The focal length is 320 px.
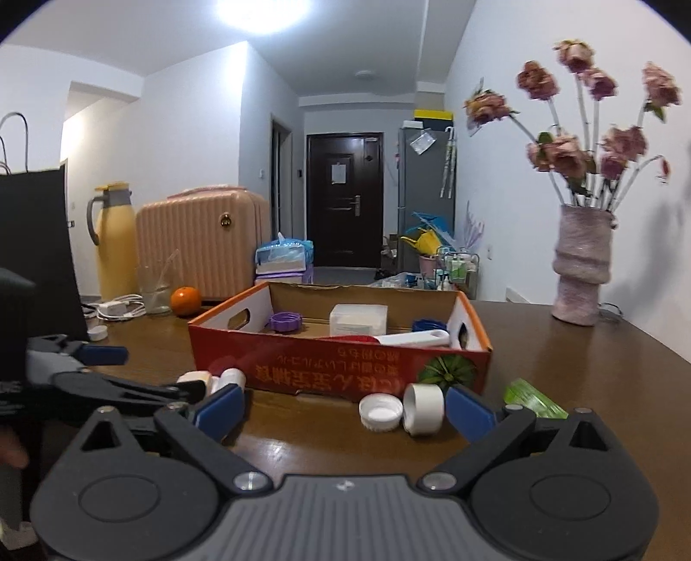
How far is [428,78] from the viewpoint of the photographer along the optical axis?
2.909m

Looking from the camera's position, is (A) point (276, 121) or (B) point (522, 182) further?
(A) point (276, 121)

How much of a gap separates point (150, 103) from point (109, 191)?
3.105 m

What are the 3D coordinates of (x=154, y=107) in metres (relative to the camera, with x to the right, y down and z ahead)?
(-2.067, -2.191, 2.457)

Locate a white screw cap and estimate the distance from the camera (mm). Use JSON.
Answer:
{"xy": [380, 411], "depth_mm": 288}

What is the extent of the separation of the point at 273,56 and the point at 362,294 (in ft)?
11.729

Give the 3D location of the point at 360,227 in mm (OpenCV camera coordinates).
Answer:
(204, -1291, 4821)

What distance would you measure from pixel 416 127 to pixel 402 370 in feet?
10.221

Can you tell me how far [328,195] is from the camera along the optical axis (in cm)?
472.9

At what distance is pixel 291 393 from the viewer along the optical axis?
1.110ft

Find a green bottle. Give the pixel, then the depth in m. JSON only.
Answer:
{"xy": [535, 399], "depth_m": 0.264}

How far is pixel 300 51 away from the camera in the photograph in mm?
2567

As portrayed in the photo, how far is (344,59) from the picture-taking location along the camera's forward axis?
279.5 centimetres

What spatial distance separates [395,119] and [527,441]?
5.111 m

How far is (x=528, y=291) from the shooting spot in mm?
1262

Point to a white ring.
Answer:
(426, 408)

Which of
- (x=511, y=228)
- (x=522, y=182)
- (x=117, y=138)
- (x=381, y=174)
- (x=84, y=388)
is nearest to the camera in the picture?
(x=84, y=388)

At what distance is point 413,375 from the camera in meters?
0.301

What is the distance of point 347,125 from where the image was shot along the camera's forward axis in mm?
4330

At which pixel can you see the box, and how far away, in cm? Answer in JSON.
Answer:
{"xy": [336, 367], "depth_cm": 31.5}

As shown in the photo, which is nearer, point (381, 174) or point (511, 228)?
point (511, 228)
